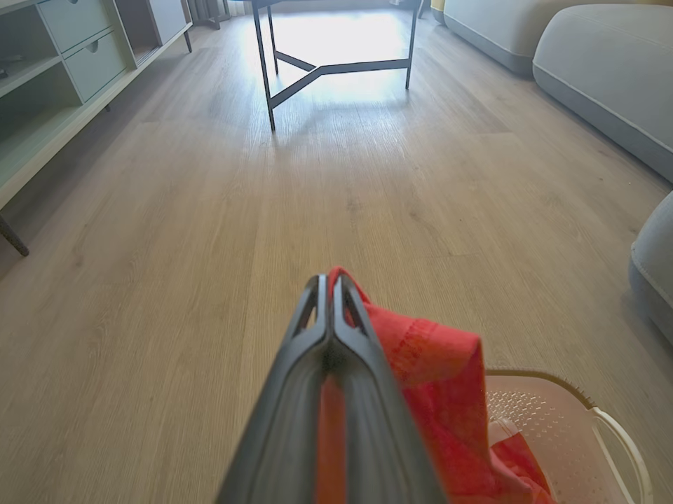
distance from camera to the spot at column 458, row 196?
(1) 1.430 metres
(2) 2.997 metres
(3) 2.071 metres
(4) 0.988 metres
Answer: 4
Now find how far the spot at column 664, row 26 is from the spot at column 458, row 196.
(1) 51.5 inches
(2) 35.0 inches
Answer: 2
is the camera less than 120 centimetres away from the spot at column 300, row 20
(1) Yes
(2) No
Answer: 2
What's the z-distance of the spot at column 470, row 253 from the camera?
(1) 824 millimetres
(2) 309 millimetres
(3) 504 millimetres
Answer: 1
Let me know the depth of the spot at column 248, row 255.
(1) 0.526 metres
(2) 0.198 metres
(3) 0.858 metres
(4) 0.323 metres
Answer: 3
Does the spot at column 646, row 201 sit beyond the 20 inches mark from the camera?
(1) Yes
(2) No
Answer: 1
